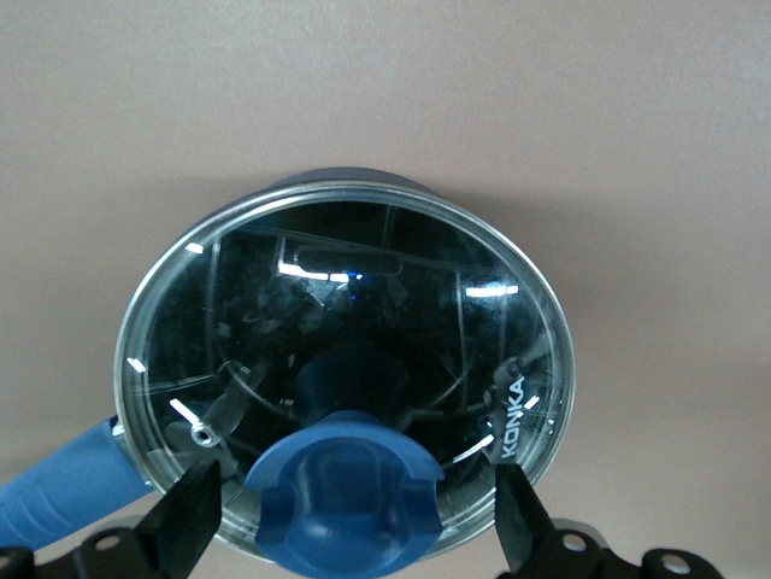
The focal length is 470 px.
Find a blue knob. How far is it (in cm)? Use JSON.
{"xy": [343, 484], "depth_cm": 13.9}
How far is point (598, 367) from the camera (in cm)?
28.0
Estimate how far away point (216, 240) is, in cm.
15.9
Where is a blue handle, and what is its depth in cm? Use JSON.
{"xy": [60, 484], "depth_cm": 18.8}
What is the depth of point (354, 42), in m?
0.208
